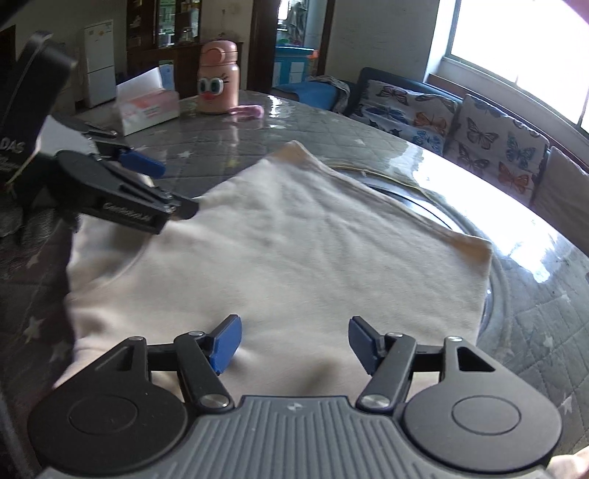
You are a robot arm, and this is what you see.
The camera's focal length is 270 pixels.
Prompt: When you look at this photo, can you tell me which of the two, the point at <254, 160> or the point at <461, 313>, is positioned farther away from the camera that took it?
Response: point at <254, 160>

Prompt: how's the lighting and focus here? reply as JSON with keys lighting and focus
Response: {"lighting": "daylight from a window at upper right, overexposed there, with glare on the tabletop", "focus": "mostly sharp on the cloth and near gripper, softer in the background"}

Prompt: What's the camera depth reading for the point at <129, 96>, in millimeters? Just the number.
Response: 367

Prompt: the cream garment at <295, 258> further than 550 millimetres from cam
Return a boolean.
Response: False

Prompt: Is distance camera to the point at <141, 276> smaller than 100 millimetres? Return a boolean.
Response: False

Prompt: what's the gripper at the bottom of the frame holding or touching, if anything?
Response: nothing clearly gripped

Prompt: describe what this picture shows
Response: A gripper with blue-tipped fingers is over a cream cloth laid on a dark quilted-pattern table, with another similar gripper at the left, a pink bottle and a tissue pack at the back, and butterfly-print cushions by a window.

